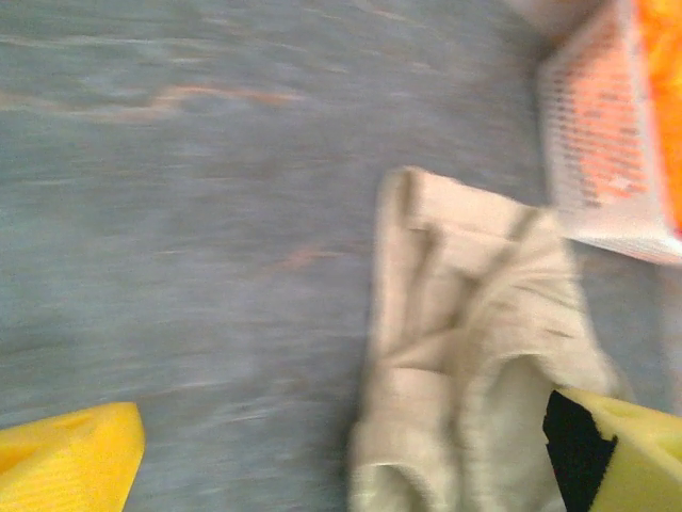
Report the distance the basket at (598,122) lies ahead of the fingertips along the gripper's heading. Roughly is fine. Around 33 centimetres to go.
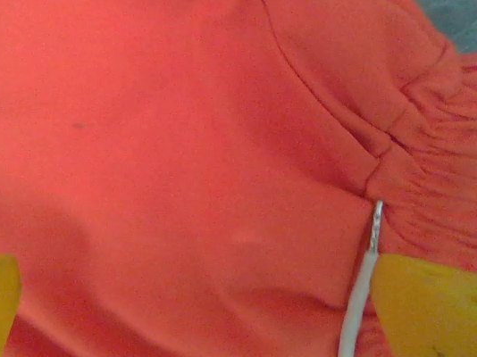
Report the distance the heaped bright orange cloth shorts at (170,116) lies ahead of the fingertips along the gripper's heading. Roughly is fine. Around 8 centimetres to go.
